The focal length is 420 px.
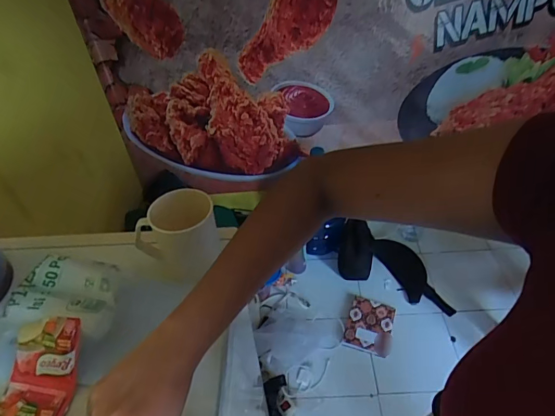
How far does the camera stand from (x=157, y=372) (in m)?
0.342

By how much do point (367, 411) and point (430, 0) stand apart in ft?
4.456

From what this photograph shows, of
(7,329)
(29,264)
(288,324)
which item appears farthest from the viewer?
(288,324)

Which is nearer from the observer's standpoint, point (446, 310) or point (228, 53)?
point (228, 53)

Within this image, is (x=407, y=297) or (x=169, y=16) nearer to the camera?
(x=169, y=16)

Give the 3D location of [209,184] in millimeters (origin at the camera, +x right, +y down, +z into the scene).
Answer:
(-317, -107, 1925)

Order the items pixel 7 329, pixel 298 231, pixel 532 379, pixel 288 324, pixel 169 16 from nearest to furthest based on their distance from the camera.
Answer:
pixel 532 379 → pixel 298 231 → pixel 7 329 → pixel 169 16 → pixel 288 324

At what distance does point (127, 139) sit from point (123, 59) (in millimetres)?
330

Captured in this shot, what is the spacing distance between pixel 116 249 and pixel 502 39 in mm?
1432

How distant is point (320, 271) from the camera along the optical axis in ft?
5.729

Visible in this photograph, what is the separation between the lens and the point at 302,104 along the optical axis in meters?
1.642

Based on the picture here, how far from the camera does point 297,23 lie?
1374 mm

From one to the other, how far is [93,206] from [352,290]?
3.523 feet

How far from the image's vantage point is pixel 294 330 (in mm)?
1611

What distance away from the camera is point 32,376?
464mm

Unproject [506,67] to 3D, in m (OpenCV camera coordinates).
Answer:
(0.829, -0.510, 1.507)

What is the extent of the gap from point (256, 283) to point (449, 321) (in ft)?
4.847

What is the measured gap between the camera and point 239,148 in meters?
1.782

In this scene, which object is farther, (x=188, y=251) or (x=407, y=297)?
(x=407, y=297)

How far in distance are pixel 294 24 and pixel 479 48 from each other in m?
0.652

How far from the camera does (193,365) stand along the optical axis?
35.6cm

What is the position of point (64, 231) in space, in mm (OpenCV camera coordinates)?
(-747, 81, 1460)

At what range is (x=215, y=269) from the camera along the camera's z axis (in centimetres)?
37.7
